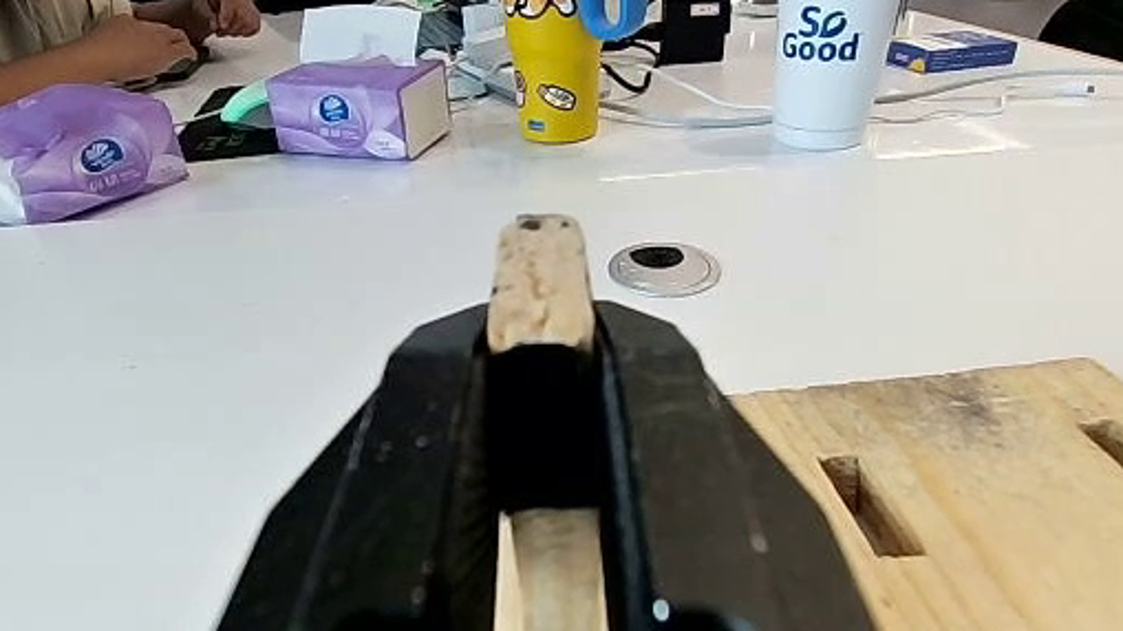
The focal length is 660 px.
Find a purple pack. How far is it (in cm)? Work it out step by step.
Position in the image: (71, 151)
Edge pixels: (40, 90), (79, 212)
Size in the image = √((79 − 40)² + (212 − 90)²) = 128 px
Actual size ≈ 8.3 cm
Depth = focal length × actual size ÷ size in the image = 660 × 8.3 ÷ 128 = 42.8 cm
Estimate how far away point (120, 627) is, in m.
0.171
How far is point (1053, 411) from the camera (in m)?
0.189
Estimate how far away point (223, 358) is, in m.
0.270
